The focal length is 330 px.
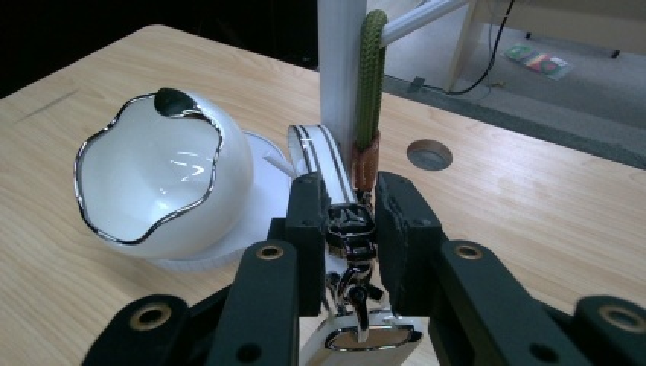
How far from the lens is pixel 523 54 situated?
1.661 m

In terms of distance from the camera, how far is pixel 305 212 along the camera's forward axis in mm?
82

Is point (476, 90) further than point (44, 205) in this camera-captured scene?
Yes

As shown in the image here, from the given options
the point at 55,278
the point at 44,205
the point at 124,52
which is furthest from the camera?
the point at 124,52

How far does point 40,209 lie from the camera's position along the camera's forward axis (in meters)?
0.332

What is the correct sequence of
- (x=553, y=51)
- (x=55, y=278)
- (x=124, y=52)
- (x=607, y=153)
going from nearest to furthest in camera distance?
(x=55, y=278) < (x=124, y=52) < (x=607, y=153) < (x=553, y=51)

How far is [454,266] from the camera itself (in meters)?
0.066

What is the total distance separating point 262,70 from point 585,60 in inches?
72.43

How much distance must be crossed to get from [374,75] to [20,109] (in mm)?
524

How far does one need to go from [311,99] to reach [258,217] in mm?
198

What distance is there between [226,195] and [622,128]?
1.665 metres

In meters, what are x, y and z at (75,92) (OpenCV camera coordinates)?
(-0.350, -0.128, 0.465)

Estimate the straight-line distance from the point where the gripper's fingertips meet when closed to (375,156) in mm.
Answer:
78

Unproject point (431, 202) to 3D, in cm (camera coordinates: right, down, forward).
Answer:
(10.7, 1.9, 32.3)

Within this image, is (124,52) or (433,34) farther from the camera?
(433,34)

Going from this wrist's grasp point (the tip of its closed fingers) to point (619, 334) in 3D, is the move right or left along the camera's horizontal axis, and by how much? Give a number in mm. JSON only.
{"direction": "right", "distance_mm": 37}

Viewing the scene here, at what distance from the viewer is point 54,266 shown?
0.291 meters

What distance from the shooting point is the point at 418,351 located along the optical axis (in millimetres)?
236

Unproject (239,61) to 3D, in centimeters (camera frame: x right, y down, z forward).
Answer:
(-12.5, -18.3, 50.1)

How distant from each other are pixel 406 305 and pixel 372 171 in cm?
11.8

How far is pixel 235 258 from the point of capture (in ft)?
0.939

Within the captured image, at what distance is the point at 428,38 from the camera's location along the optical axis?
179.3 centimetres

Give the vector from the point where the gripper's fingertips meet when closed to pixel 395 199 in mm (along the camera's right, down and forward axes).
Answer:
(10, -2, -25)

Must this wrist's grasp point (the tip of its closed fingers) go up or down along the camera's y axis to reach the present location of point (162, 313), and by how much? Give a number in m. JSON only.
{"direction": "down", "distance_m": 0.017}

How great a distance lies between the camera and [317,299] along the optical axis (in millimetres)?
81

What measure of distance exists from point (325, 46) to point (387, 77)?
5.115ft

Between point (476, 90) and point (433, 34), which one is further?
point (433, 34)
